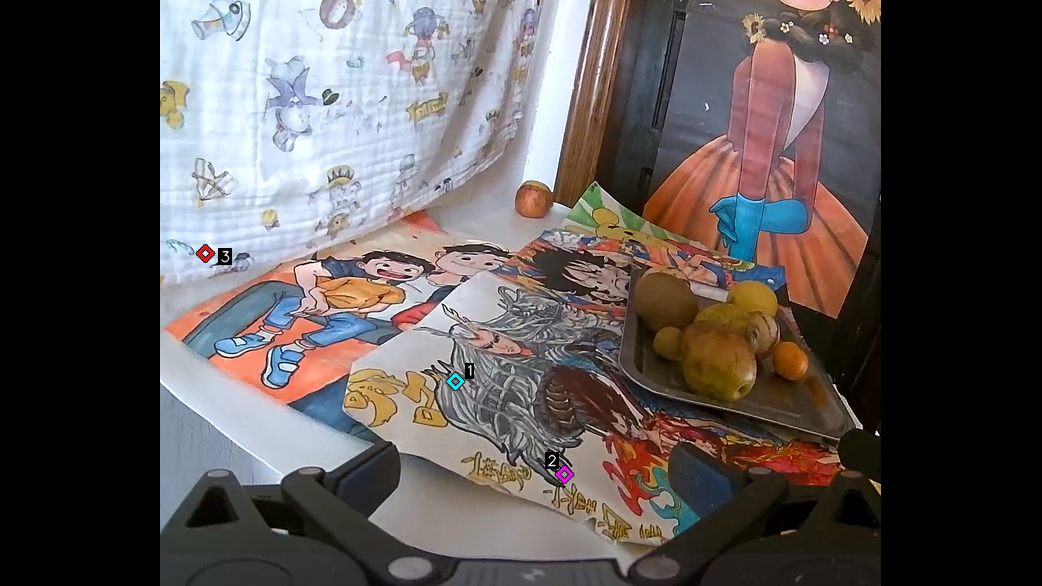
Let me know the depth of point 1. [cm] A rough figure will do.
Approx. 24 cm.
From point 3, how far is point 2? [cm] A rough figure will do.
Approx. 27 cm.
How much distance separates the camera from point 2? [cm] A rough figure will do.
Approx. 17 cm.
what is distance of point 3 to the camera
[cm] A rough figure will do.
Approx. 24 cm.
